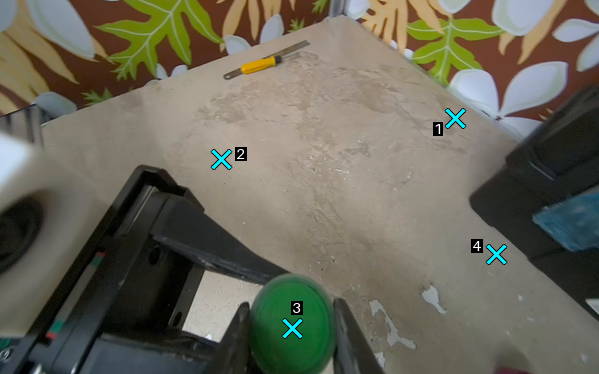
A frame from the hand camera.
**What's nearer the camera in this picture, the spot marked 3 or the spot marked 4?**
the spot marked 3

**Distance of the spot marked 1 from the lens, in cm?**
around 44.9 cm

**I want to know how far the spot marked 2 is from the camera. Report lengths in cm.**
around 37.2 cm

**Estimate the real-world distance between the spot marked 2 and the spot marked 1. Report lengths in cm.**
around 44.0 cm

